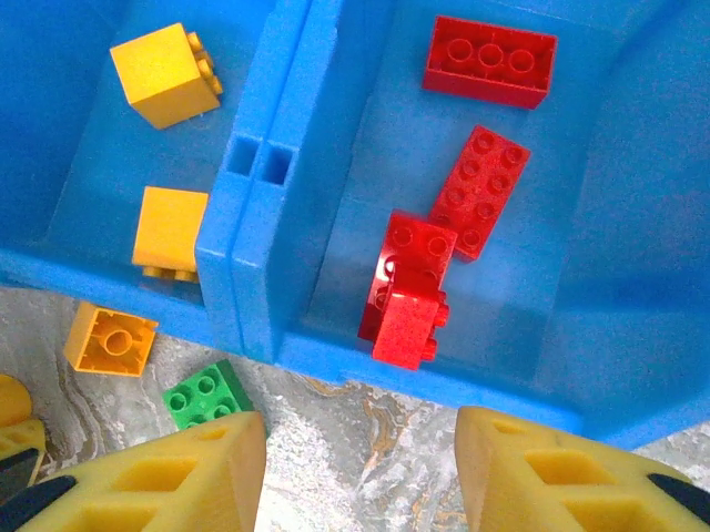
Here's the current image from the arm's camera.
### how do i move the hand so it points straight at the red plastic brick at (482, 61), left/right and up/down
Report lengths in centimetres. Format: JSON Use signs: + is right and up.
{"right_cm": 6.6, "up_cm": 7.3}

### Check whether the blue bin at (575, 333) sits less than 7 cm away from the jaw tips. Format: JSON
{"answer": false}

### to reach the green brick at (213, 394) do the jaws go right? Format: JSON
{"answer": false}

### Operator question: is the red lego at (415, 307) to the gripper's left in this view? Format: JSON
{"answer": false}

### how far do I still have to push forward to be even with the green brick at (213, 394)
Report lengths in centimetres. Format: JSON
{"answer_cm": 9.9}

